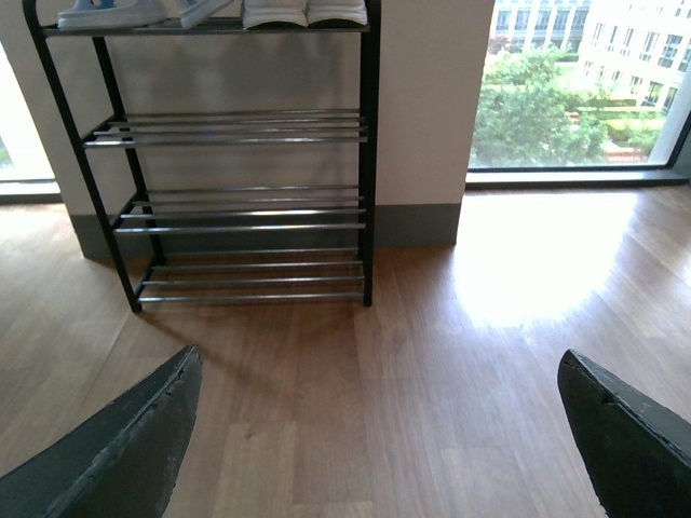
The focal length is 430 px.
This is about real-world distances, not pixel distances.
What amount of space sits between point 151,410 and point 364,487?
59.9 centimetres

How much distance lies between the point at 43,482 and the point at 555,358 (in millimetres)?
867

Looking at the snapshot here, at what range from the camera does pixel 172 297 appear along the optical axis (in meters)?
0.955

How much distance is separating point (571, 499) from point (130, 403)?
680 millimetres

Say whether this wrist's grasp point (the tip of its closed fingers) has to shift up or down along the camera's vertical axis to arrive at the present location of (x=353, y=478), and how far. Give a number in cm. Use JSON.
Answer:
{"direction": "down", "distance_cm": 28.3}

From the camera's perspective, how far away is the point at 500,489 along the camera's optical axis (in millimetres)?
593

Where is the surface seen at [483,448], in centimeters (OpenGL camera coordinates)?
(20.7, -27.9, -64.5)

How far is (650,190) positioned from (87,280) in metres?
1.682

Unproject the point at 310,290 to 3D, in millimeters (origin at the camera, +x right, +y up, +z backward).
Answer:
(-80, -61, -975)

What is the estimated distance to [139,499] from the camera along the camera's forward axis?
0.074m

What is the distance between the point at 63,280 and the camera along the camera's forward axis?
39.61 inches

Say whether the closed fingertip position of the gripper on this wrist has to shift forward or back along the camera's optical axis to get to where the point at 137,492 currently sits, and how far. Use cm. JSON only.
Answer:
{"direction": "back", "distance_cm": 2.7}

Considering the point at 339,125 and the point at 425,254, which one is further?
the point at 425,254

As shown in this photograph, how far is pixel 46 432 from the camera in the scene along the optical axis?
0.663 m

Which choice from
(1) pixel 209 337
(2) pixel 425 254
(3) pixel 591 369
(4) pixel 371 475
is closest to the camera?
(3) pixel 591 369

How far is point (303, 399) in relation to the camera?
2.366ft

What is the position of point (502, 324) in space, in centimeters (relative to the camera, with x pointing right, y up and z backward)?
(32.0, -12.4, -87.7)

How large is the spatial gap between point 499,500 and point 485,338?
32.3cm

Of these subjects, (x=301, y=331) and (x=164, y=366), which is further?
(x=301, y=331)

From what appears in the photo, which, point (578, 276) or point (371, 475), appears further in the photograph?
point (578, 276)

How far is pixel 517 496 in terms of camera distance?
0.583m

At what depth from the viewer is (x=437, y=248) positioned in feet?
3.715

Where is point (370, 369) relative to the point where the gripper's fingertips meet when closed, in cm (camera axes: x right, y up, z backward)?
(3.7, -16.9, -67.7)

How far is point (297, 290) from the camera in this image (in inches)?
38.40

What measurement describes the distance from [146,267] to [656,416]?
3.645 feet

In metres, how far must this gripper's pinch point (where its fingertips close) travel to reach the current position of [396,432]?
0.623

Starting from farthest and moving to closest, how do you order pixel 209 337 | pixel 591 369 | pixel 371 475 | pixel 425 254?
pixel 425 254
pixel 209 337
pixel 371 475
pixel 591 369
